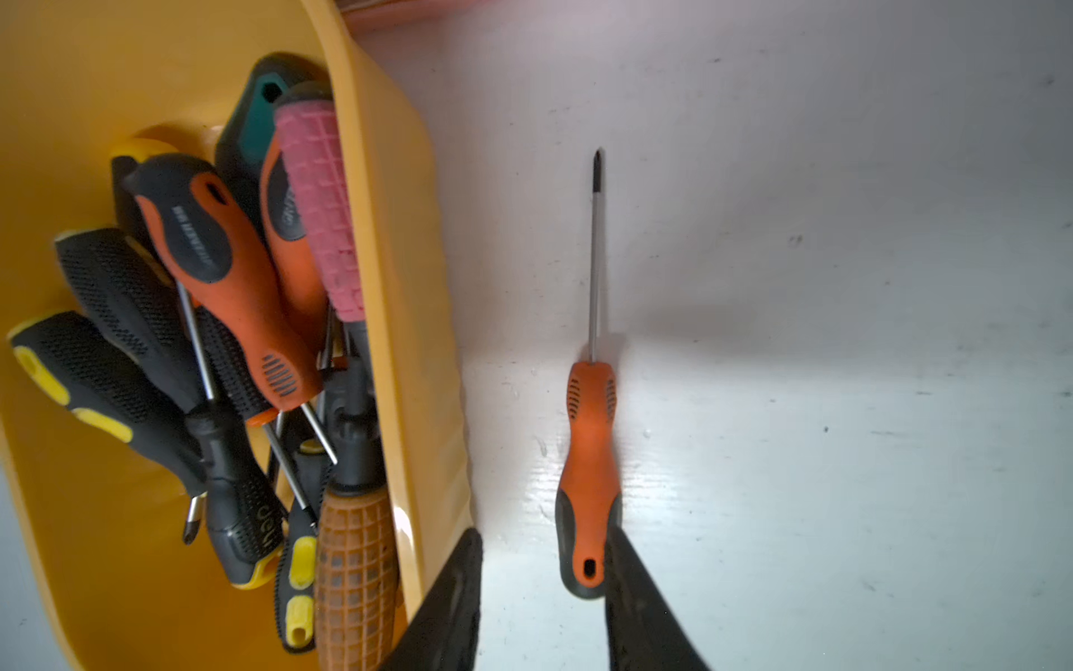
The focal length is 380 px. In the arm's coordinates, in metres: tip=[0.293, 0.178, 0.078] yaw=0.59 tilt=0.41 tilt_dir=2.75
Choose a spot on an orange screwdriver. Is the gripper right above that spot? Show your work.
Orange screwdriver: at (588, 466)
Where the gripper would land: (568, 461)
Gap right in the image ≈ 0.007 m
Gap up in the image ≈ 0.000 m
Image right, in the arm's axes = (cos(yaw), sin(yaw)) = (cos(0.59), sin(0.59)) = (0.831, 0.556)
Image up, in the arm's axes = (-sin(yaw), cos(yaw)) = (-0.556, 0.831)
Move = gap right × image right + gap up × image up = 0.007 × (0.831, 0.556) + 0.000 × (-0.556, 0.831) = (0.006, 0.004) m
Target = tip + move = (0.293, 0.178) + (0.006, 0.004) = (0.299, 0.182) m
Distance to move = √(0.006² + 0.004²) = 0.007 m
Lined up (within 0.02 m)? 0.007 < 0.02, so yes
